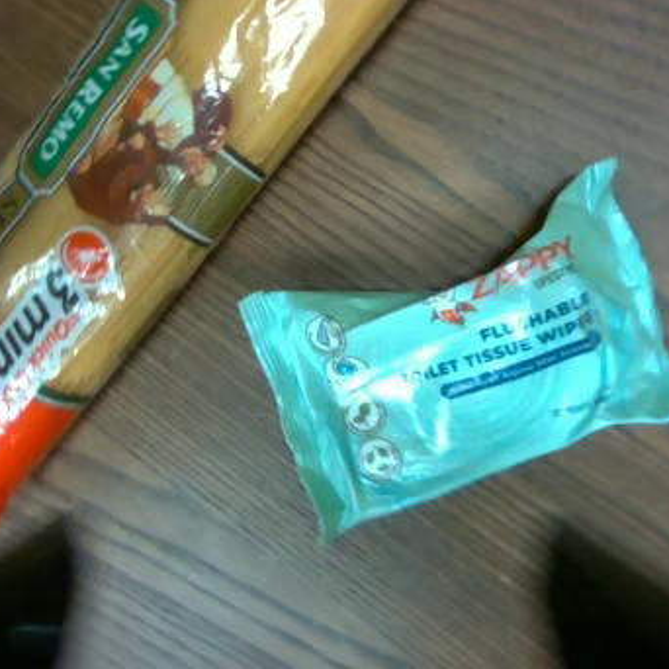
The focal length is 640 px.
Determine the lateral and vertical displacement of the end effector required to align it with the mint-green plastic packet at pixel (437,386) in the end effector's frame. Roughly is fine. 0.04 m right, 0.03 m down
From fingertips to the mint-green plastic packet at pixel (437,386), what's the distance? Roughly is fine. ~0.11 m
